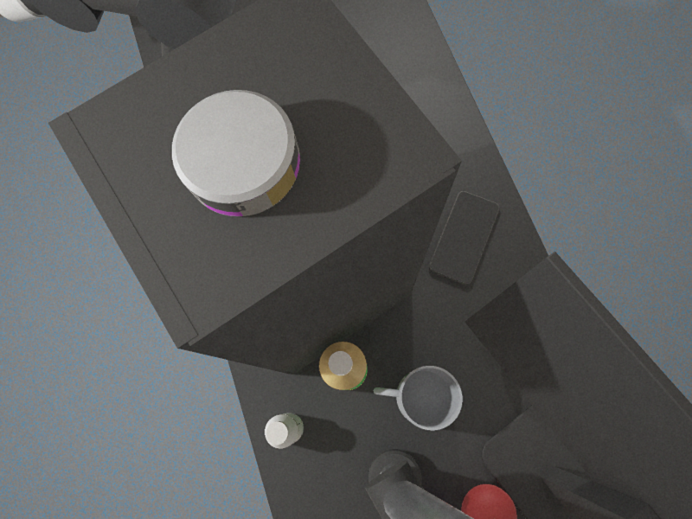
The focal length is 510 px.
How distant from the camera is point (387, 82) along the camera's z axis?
1.286 feet

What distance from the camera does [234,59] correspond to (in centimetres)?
40.5

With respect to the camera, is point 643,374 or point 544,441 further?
point 544,441

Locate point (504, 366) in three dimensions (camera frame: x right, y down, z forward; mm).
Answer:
(200, 135, 646)

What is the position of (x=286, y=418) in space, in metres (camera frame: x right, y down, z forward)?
(-0.084, 0.226, 0.730)

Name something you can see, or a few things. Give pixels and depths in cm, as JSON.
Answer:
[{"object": "mug", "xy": [427, 397], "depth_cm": 80.0}, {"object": "bottle", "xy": [343, 366], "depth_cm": 64.4}, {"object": "can", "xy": [236, 152], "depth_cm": 34.5}]

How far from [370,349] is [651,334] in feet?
3.89

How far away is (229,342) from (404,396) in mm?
461

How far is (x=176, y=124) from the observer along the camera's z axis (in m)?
0.39

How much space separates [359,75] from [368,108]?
2.9cm

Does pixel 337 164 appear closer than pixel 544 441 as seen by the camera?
Yes

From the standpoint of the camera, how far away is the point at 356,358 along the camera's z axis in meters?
0.68

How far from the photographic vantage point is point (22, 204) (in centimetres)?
180.6

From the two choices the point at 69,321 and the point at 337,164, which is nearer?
the point at 337,164

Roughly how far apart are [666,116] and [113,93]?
1.91 meters

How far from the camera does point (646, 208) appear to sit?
66.45 inches

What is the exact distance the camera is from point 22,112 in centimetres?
190.0

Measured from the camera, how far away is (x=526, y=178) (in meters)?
1.74
